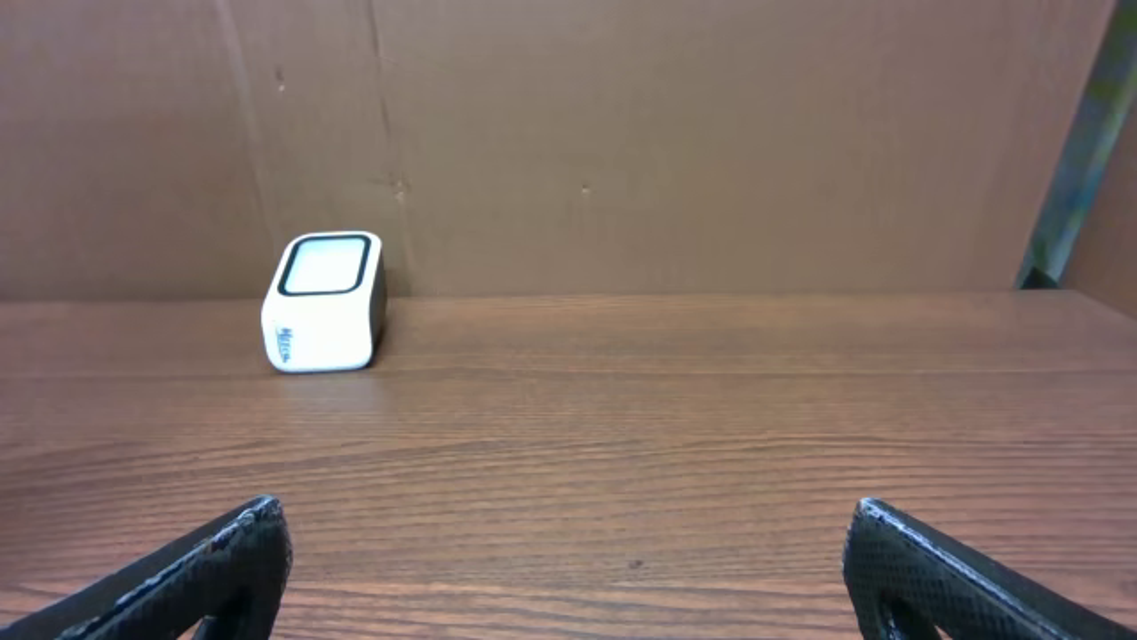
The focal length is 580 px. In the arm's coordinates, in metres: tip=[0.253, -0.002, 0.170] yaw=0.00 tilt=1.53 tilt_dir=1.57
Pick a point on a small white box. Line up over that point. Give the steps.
Small white box: at (325, 301)
Spot straight below the gripper: below the picture
Gap right in the picture ~ -0.205 m
Gap up in the picture ~ 0.369 m
Picture right, in the arm's axes = (cos(yaw), sin(yaw)) = (cos(0.00), sin(0.00)) = (1.000, 0.000)
Picture up, in the arm's axes = (-sin(yaw), cos(yaw)) = (0.000, 1.000)
Move = gap right * picture right + gap up * picture up = -0.205 * (1.000, 0.000) + 0.369 * (0.000, 1.000) = (-0.205, 0.369) m
Target = tip + move = (0.253, -0.002) + (-0.205, 0.369) = (0.048, 0.367) m
Length of the move = sqrt((-0.205)**2 + 0.369**2) = 0.422 m
Already lined up (within 0.02 m)? 0.422 >= 0.02, so no
